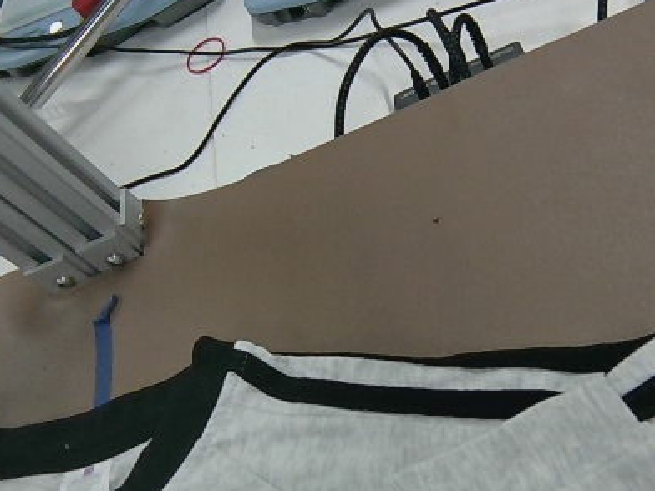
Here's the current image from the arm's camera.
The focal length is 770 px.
direct distance the surface at (533, 146)–the surface at (390, 316) - 10.5 cm.
the surface at (627, 136) or the surface at (274, 0) farther away - The surface at (274, 0).
the surface at (279, 117) distance from lens - 62.1 cm.
the surface at (533, 146) depth (from camera) - 35.6 cm.
